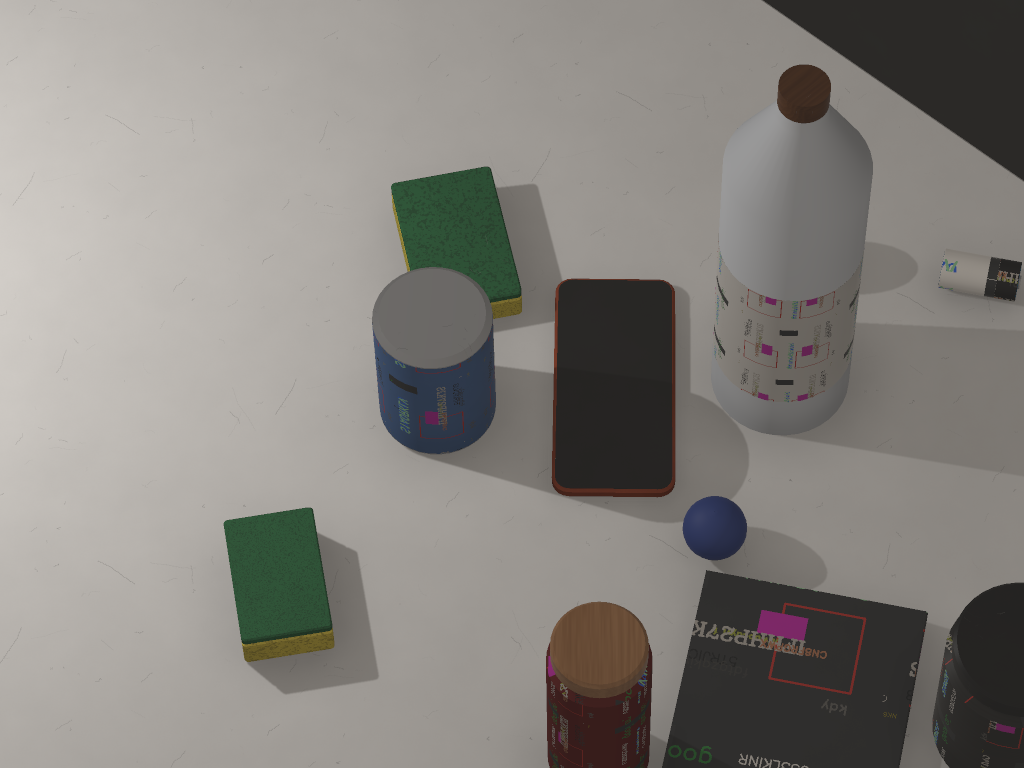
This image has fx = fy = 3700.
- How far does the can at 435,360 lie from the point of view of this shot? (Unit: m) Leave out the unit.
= 2.25
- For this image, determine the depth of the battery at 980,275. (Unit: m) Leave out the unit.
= 2.38
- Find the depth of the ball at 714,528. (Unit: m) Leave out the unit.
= 2.27
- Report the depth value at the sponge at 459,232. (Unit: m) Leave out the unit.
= 2.40
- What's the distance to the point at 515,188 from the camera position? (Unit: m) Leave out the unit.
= 2.45
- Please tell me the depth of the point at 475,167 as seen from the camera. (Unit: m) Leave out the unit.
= 2.46
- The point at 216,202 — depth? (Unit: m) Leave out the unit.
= 2.45
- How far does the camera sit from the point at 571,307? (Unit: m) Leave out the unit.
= 2.39
